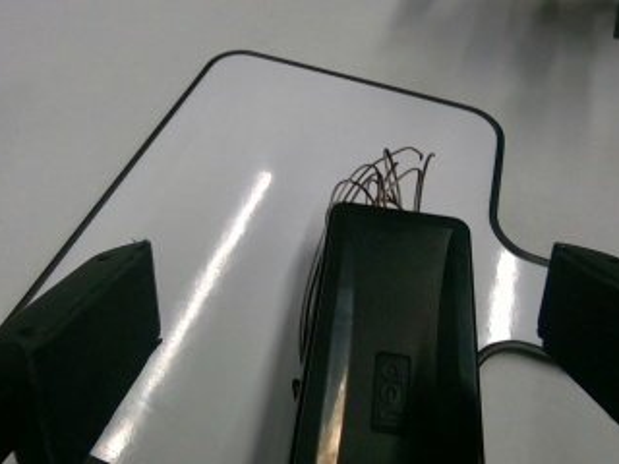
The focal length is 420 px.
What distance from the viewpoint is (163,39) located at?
25.1cm

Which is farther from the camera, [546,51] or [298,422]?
[546,51]

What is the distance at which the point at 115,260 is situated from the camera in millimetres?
82

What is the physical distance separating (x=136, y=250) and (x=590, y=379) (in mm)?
93

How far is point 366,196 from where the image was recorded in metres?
0.186

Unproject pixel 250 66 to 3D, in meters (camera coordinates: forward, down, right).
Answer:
(0.234, -0.092, -0.033)

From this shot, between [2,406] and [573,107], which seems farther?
[573,107]

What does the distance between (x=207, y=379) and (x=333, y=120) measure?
0.135 m

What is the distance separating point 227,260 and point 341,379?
0.074 metres

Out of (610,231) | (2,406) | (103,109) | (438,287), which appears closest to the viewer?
(2,406)

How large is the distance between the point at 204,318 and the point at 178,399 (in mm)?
29

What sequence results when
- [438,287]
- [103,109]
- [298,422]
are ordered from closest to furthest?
[298,422] → [438,287] → [103,109]

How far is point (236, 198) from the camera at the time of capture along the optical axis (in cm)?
18.5

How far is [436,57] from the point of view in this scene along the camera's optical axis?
0.250 metres

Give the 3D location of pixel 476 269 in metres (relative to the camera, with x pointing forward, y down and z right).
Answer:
(0.168, 0.015, 0.067)

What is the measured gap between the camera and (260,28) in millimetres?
261

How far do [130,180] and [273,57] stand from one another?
109 millimetres

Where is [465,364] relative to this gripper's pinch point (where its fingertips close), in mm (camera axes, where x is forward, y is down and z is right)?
(6, 30, 34)

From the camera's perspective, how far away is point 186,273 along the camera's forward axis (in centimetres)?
16.4

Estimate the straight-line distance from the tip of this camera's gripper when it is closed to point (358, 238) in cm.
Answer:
2.7

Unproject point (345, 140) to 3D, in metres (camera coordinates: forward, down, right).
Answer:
(0.205, -0.045, 0.017)

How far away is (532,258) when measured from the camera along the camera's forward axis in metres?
0.171

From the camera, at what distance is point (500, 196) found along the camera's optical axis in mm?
193

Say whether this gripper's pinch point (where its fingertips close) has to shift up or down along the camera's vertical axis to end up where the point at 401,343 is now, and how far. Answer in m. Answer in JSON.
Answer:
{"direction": "down", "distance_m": 0.025}

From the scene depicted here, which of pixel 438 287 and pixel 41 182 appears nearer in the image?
pixel 438 287

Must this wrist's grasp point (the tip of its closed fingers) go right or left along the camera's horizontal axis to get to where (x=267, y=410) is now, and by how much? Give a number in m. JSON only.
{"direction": "left", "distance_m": 0.024}

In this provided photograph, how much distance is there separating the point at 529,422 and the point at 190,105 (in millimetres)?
202
